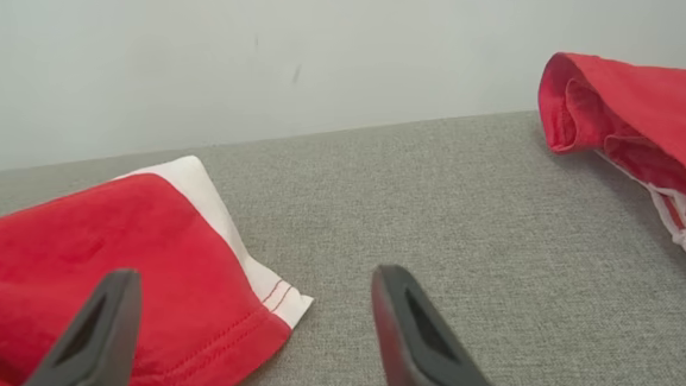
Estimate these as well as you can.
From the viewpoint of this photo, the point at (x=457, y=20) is 54.3 cm away.
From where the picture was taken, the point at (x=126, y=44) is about 55.5 cm away.
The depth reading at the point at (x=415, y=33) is 54.9 cm.
